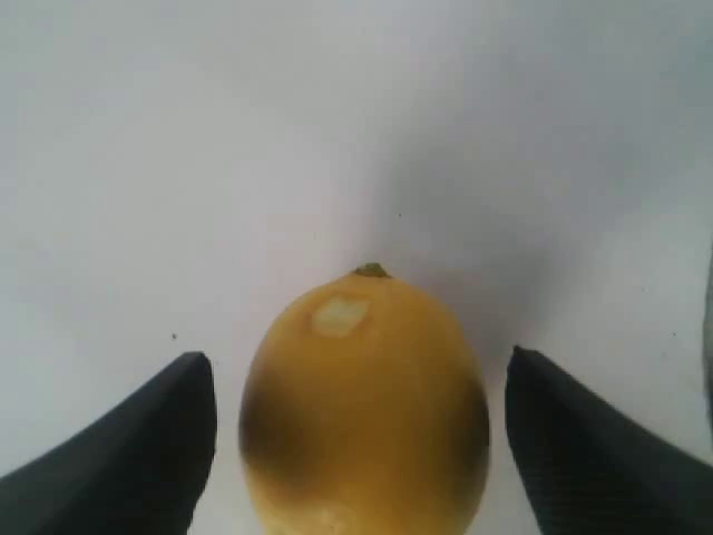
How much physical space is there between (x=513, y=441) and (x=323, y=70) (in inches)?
5.27

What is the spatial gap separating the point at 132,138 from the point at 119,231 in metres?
0.032

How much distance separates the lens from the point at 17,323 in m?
0.172

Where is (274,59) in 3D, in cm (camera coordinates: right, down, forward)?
(-2.8, -6.4, 19.3)

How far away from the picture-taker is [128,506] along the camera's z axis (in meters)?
0.078

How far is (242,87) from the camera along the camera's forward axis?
18.9 centimetres

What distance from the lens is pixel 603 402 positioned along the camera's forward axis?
0.093m

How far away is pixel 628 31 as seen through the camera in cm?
18.5

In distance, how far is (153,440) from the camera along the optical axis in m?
0.087

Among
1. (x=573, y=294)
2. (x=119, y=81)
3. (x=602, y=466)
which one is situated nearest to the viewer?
(x=602, y=466)

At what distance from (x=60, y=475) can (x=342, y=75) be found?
151 mm

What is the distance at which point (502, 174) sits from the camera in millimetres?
177

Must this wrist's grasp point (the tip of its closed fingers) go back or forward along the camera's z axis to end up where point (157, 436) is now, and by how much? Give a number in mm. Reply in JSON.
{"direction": "back", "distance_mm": 31}

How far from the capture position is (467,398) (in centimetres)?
11.5

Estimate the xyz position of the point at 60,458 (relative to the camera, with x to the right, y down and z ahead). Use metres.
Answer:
(-0.040, 0.030, 0.076)

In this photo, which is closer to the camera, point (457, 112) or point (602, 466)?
point (602, 466)

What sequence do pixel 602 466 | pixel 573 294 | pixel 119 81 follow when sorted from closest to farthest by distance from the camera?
1. pixel 602 466
2. pixel 573 294
3. pixel 119 81

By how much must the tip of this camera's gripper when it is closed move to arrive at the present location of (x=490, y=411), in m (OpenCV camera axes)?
(0.039, 0.018, 0.043)

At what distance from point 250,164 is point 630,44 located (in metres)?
0.132

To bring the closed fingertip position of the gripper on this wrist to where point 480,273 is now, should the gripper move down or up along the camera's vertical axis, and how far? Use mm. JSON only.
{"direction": "up", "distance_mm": 22}

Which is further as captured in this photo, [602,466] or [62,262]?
[62,262]

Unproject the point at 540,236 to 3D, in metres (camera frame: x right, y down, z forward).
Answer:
(0.058, -0.002, 0.171)

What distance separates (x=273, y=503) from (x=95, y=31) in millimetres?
177

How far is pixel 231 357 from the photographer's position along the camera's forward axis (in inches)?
6.55

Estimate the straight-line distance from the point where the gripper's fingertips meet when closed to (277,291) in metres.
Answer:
0.060

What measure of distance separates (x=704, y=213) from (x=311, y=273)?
12.0 cm
